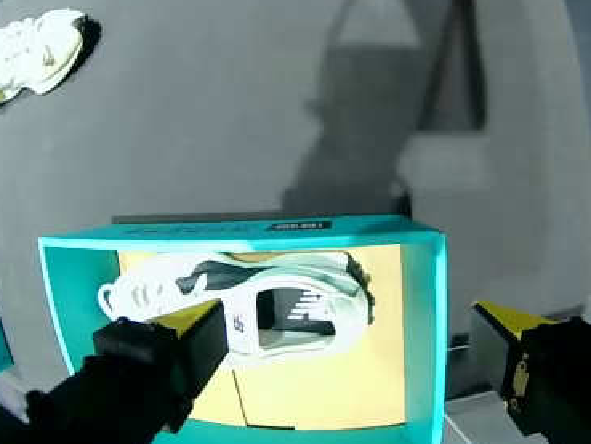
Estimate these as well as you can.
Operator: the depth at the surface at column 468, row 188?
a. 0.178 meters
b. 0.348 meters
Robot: b.
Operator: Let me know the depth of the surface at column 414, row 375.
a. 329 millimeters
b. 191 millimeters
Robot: a.
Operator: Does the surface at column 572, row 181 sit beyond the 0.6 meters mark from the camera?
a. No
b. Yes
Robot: a.
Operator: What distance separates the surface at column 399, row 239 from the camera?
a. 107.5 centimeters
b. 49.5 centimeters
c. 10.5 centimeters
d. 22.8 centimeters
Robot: d.
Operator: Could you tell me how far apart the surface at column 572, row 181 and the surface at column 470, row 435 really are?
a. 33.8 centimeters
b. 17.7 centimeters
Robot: a.
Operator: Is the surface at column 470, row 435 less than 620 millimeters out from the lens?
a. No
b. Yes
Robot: b.
